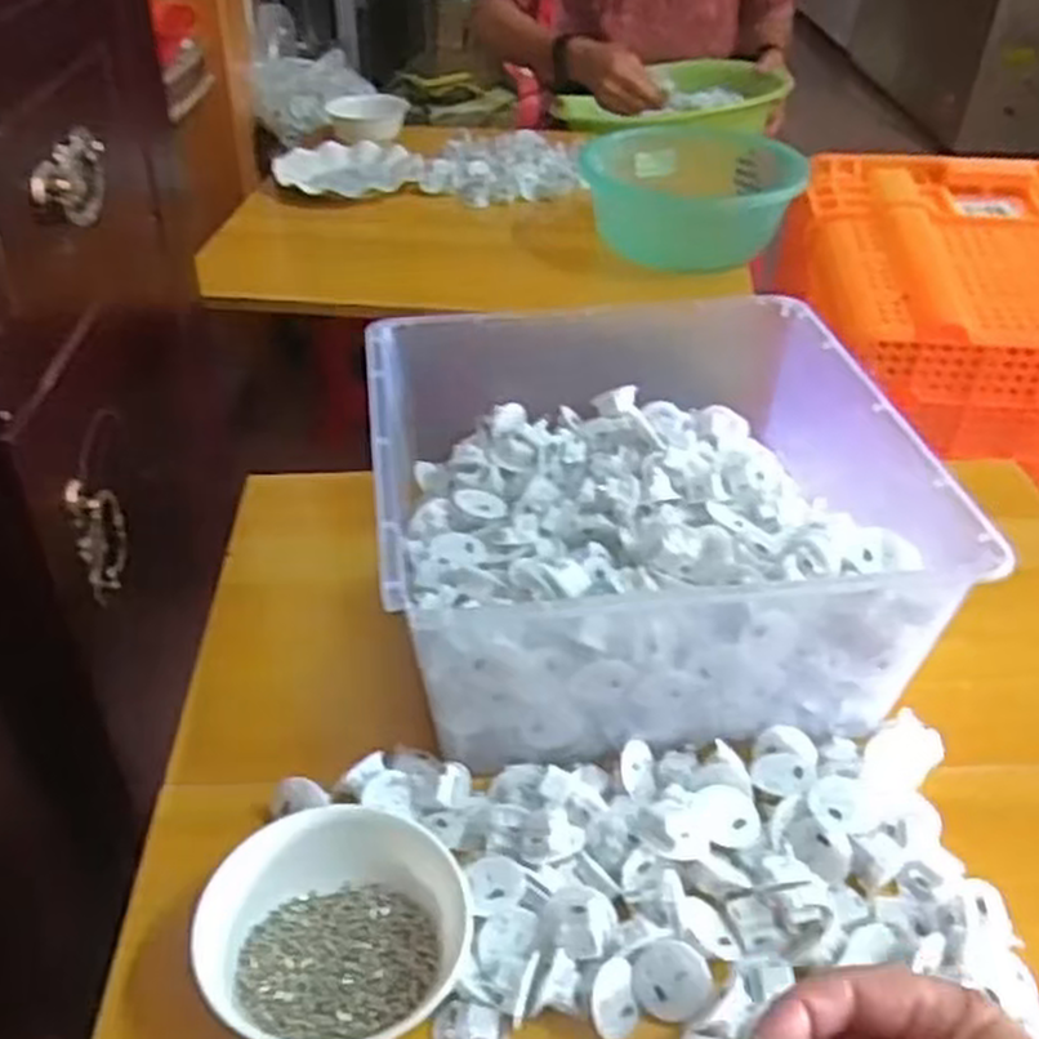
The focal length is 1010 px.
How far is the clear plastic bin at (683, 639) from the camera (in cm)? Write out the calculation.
Endpoints: (377, 549), (1014, 549)
True size ≈ 40.0 cm
Size in the image = 1014 - 377 = 637 px
Distance from the camera = focal length × true size / size in the image = 1010 × 40.0 / 637 = 63.4 cm
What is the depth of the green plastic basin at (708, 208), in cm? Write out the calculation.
Endpoints: (580, 175), (810, 175)
True size ≈ 26.9 cm
Size in the image = 810 - 580 = 230 px
Distance from the camera = focal length × true size / size in the image = 1010 × 26.9 / 230 = 118.1 cm
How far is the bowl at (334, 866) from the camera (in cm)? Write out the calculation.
Endpoints: (190, 924), (472, 924)
True size ≈ 13.3 cm
Size in the image = 472 - 190 = 282 px
Distance from the camera = focal length × true size / size in the image = 1010 × 13.3 / 282 = 47.6 cm
